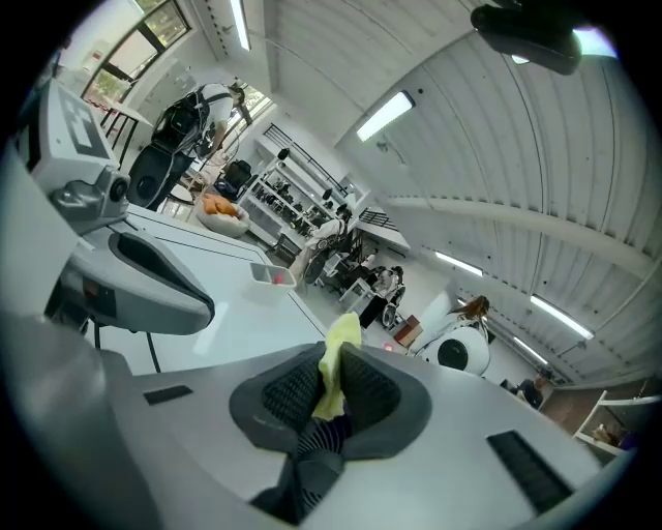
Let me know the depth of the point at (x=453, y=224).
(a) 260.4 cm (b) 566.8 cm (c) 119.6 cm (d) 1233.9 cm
(a)
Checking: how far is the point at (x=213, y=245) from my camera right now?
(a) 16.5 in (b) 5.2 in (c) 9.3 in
(a)
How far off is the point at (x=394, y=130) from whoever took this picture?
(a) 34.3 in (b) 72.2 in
(b)
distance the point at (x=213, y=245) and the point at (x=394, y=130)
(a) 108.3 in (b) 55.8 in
(a)
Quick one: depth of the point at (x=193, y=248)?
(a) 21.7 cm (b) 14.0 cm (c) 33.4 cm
(c)
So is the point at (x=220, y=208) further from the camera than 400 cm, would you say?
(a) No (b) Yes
(a)
